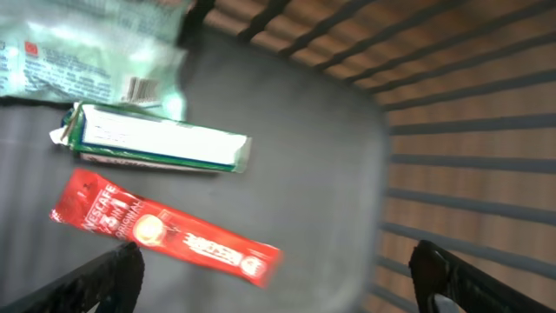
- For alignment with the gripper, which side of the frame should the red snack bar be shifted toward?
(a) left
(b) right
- (b) right
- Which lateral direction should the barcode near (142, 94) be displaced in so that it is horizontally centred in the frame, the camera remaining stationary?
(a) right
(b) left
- (a) right
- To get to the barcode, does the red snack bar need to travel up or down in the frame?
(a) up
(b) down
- (a) up
